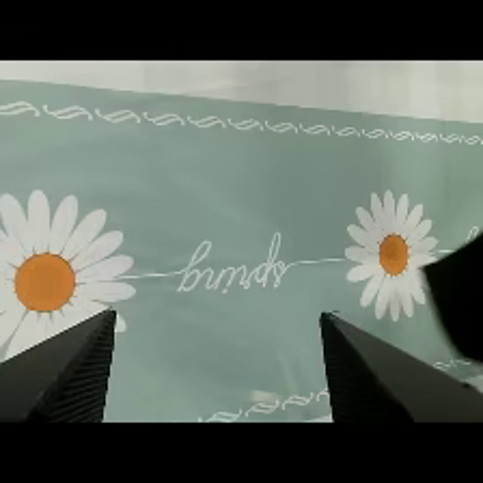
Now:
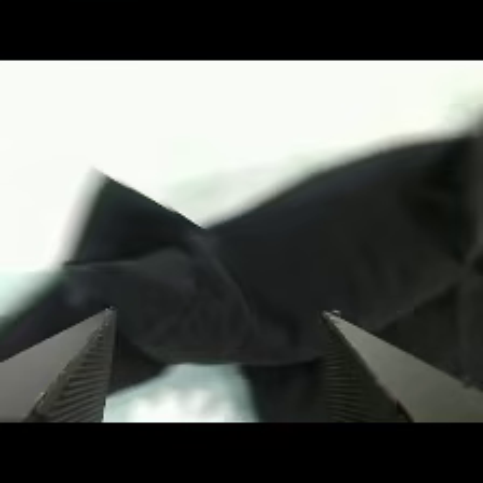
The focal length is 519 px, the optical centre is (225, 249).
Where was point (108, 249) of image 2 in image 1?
out of view
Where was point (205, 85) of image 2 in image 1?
out of view
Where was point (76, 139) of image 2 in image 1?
out of view
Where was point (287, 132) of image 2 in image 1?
out of view
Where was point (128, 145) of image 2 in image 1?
out of view
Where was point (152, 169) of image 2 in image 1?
out of view
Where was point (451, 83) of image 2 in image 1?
out of view
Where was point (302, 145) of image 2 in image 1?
out of view
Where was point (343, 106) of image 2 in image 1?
out of view
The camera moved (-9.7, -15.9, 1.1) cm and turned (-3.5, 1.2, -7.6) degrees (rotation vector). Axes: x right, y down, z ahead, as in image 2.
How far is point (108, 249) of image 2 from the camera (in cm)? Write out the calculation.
In image 1: out of view, so can't triangulate
Estimated depth ≈ 28.5 cm
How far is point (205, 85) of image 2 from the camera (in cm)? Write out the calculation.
In image 1: out of view, so can't triangulate
Estimated depth ≈ 30.8 cm
